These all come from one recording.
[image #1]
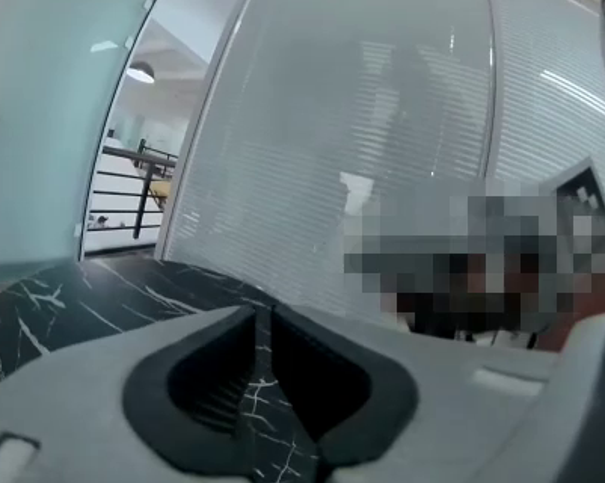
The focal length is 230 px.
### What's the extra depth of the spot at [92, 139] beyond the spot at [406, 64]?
43.3 centimeters

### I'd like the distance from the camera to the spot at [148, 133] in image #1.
185.9 centimeters

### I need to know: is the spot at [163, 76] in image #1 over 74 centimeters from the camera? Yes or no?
Yes

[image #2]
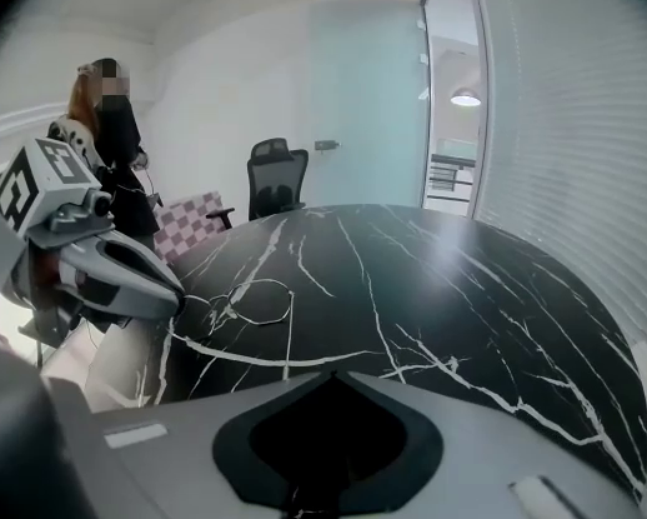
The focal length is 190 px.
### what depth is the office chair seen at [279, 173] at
142.7 centimeters

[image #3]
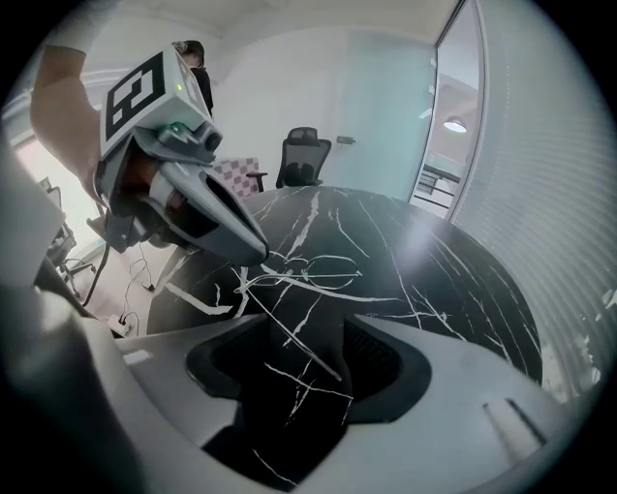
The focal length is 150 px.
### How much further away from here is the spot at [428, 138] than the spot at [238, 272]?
86.0 centimeters

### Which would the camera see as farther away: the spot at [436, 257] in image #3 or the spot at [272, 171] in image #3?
The spot at [272, 171] in image #3

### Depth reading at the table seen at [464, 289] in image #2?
18.9 centimeters

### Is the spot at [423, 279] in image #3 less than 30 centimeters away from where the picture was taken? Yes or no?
Yes

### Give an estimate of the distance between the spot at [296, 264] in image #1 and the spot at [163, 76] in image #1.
240.5 centimeters

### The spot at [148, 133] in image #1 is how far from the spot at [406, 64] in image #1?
239.1 centimeters

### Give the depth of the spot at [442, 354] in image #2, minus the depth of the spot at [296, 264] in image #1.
-68.9 centimeters

